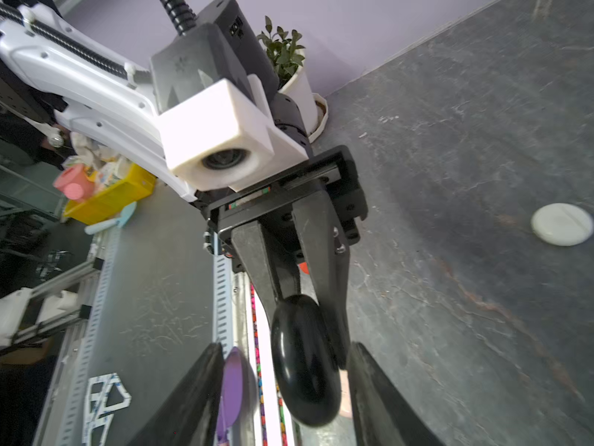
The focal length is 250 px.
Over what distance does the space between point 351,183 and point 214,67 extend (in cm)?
10.0

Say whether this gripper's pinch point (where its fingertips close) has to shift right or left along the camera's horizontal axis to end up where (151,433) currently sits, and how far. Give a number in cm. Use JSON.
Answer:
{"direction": "left", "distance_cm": 2.7}

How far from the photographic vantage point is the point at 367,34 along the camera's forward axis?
56.6cm

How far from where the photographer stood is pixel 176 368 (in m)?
0.449

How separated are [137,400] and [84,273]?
1.349 feet

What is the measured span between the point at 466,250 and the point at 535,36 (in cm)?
40.5

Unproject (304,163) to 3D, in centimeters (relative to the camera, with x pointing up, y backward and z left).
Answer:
(3.5, -15.6, -0.5)

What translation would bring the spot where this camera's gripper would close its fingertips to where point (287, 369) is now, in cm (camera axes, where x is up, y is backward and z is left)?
(-0.8, -0.7, -0.2)

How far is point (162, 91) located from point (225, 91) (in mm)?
25

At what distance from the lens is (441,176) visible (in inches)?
16.19

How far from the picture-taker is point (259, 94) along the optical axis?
0.106m

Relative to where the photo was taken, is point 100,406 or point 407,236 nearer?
point 407,236

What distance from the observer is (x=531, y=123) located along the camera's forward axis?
0.392 metres

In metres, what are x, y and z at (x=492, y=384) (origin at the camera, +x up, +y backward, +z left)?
(-0.164, -0.290, -0.211)

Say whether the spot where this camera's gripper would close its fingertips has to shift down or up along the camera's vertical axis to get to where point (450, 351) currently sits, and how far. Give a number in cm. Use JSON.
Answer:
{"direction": "down", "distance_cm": 9.6}

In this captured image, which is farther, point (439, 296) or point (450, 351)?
point (439, 296)

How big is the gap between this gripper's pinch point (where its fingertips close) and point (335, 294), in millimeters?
41

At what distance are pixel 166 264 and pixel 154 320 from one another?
0.380 feet

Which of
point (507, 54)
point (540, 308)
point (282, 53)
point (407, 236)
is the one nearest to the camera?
point (540, 308)

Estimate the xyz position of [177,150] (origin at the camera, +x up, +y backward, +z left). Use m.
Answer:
(0.023, -0.082, 0.041)

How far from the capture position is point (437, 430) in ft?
0.953

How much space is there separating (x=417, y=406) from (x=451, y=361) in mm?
63

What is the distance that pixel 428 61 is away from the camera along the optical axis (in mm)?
527

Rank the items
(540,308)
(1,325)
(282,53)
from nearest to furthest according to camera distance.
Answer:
(540,308), (282,53), (1,325)

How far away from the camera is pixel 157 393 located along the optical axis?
0.440m

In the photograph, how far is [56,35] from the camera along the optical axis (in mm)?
229
